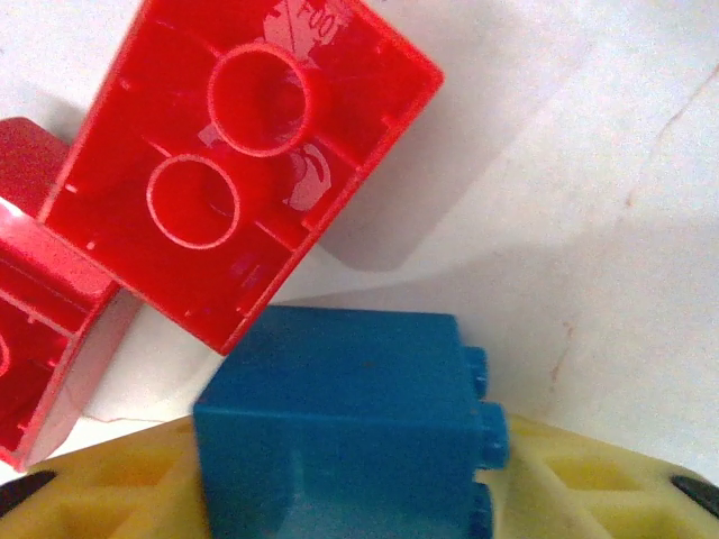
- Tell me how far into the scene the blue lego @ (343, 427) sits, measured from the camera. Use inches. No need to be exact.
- 2 in
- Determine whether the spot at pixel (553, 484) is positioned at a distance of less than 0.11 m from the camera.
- yes
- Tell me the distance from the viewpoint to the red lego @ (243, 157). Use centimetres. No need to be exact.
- 6 cm
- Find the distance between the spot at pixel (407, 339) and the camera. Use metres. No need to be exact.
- 0.08 m
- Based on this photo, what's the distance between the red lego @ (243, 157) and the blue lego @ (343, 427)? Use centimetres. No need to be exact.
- 4 cm
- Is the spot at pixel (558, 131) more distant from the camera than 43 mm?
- yes
